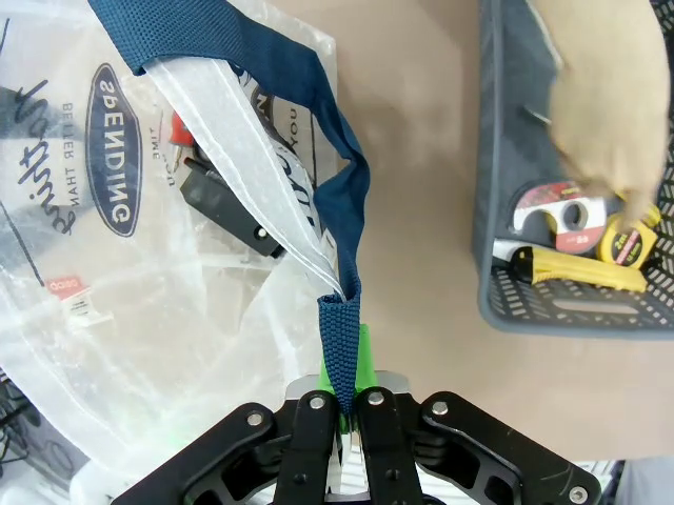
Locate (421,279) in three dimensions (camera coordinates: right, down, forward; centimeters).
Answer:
(8.2, 1.8, 36.0)

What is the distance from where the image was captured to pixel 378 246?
1.181ft

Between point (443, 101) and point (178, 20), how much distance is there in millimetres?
295

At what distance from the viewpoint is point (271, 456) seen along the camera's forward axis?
9.2 cm

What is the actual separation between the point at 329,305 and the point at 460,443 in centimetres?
5.2

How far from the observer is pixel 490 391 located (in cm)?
37.5

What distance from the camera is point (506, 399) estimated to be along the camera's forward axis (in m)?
0.374

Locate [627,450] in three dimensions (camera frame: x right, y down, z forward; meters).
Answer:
(0.402, 0.264, 0.363)

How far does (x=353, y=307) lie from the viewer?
107 millimetres

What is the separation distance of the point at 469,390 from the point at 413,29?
375 millimetres

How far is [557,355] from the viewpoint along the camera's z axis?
35.4 cm

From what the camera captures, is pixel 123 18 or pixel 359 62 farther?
pixel 359 62

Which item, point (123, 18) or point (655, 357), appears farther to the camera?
point (655, 357)

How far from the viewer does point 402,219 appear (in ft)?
1.153

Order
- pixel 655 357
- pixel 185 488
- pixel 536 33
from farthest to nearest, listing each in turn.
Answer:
pixel 655 357 → pixel 536 33 → pixel 185 488

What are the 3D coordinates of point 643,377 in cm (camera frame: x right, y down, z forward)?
(38.1, 14.4, 34.2)

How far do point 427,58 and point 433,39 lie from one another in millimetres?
21

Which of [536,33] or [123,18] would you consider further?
[536,33]

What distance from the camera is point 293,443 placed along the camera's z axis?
0.084 m

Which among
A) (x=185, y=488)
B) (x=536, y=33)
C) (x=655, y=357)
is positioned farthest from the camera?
(x=655, y=357)

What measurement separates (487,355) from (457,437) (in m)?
0.313

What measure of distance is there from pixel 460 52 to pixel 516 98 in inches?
2.81

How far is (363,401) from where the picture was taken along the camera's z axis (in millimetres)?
101
